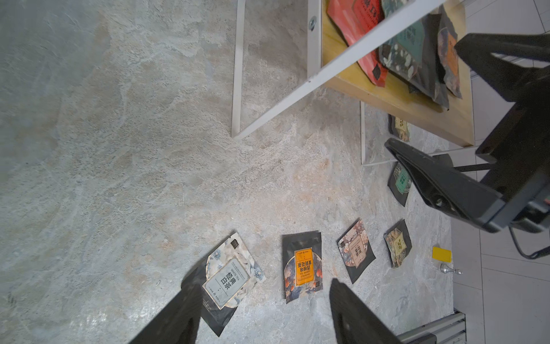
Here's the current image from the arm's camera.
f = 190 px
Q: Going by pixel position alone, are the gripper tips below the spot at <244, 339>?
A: No
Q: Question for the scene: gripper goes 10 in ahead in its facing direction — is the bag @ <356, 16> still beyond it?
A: No
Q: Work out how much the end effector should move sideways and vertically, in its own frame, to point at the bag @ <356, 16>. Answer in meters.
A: Right by 0.064 m / up by 0.124 m
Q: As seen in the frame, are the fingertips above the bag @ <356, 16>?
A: No
